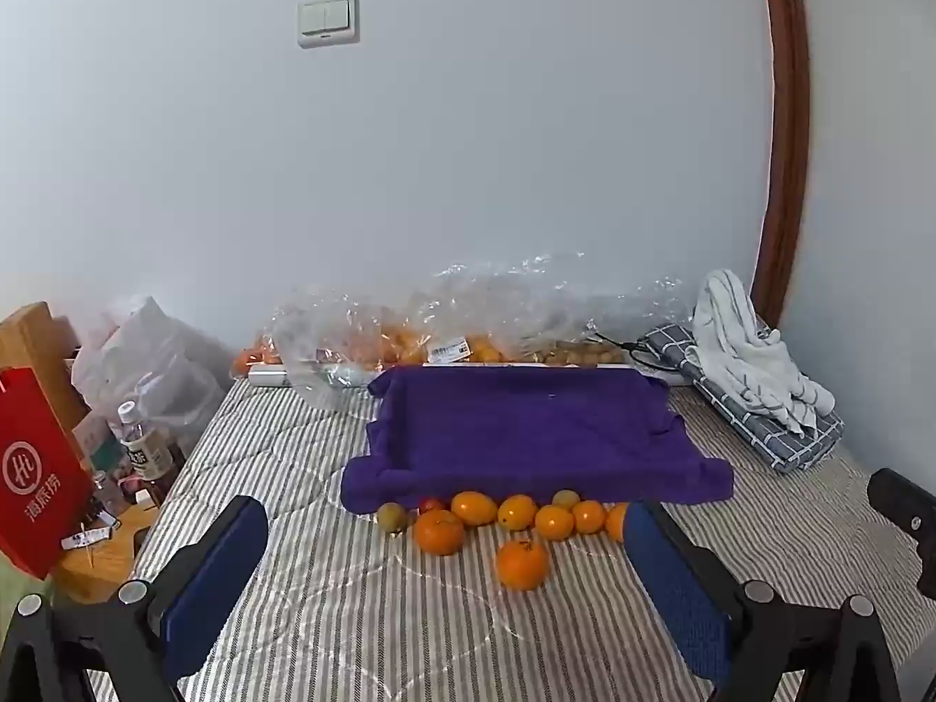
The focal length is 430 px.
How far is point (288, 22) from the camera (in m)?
0.434
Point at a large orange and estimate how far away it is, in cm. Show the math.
Pixel: (439, 531)
Opposite edges: (413, 532), (464, 532)
Size in the image = 464 − 413 = 51 px
Actual size ≈ 4.2 cm
Depth = focal length × actual size ÷ size in the image = 430 × 4.2 ÷ 51 = 35.4 cm
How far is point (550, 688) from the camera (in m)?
0.231
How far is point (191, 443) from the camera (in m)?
0.602
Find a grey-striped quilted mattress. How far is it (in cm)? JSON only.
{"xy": [369, 666], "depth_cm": 24.7}
